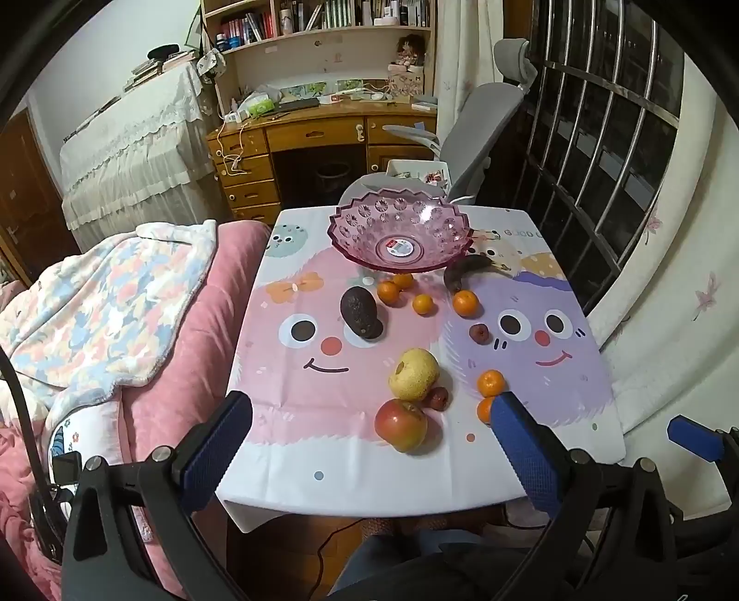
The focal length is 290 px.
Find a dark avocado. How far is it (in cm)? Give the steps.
Location: (360, 312)
Edges: (351, 287), (368, 340)
Apparent span = √((368 - 351)² + (340 - 287)²) = 56 px
True span ≈ 8.8 cm
Depth = focal length · true span / apparent span = 290 · 8.8 / 56 = 45.6 cm
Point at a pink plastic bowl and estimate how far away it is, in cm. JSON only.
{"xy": [400, 231], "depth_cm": 60.9}
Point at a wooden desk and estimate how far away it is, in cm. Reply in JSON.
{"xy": [319, 134], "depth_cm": 116.8}
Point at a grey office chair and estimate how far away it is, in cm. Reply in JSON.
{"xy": [481, 125], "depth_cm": 67.3}
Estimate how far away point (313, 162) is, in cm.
167.1
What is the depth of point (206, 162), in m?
1.27
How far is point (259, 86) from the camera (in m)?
1.26
